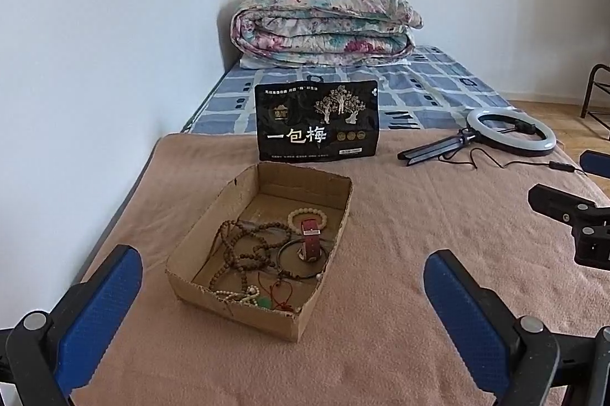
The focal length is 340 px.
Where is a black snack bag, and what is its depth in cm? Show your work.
Pixel: (316, 129)
Opposite edges: (256, 124), (379, 117)
Span in the image = √((379 - 256)² + (124 - 117)²) = 123 px
Physical span ≈ 23.6 cm
Distance = focal length · physical span / span in the image = 340 · 23.6 / 123 = 65.2 cm
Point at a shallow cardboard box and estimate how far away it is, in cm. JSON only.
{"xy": [191, 269], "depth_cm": 40.8}
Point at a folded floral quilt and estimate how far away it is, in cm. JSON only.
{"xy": [323, 31], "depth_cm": 124.4}
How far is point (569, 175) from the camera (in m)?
0.545
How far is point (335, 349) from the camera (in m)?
0.323
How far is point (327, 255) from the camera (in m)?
0.446
